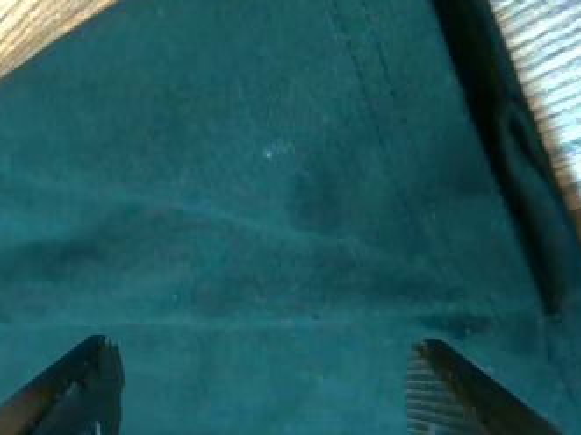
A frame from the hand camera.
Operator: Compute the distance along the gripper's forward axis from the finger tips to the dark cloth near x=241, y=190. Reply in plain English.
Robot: The approach-axis offset between the TCP and the dark cloth near x=241, y=190 is 7.5 centimeters.
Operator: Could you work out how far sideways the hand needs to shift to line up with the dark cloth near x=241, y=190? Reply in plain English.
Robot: The horizontal offset in the image from the tool tip to the dark cloth near x=241, y=190 is 0.6 centimeters to the left.
